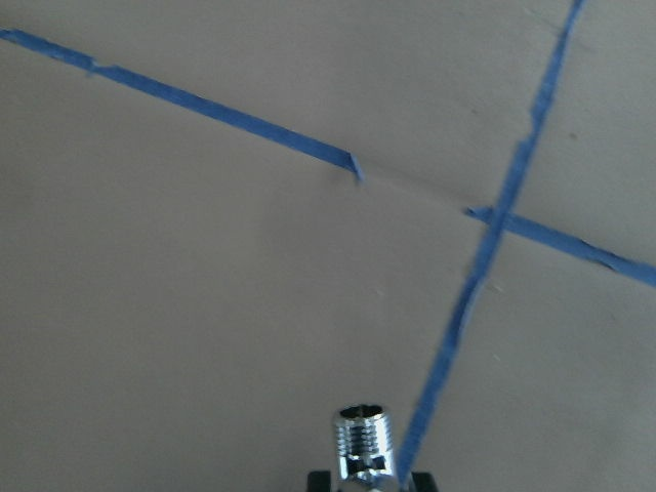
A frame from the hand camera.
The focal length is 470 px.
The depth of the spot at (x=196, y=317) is 11 inches.
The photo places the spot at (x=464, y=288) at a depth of 10 inches.
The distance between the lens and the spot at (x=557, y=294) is 10 inches.
